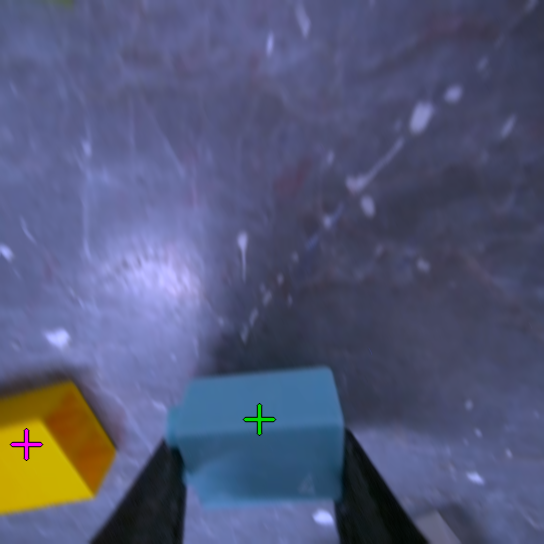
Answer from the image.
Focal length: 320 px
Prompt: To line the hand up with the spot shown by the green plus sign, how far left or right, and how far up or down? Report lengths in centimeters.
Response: 0.2 cm left and 2.2 cm up to line up with the spot shown by the green plus sign.

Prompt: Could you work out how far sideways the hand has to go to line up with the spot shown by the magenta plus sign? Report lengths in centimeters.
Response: Maybe 7.1 cm left.

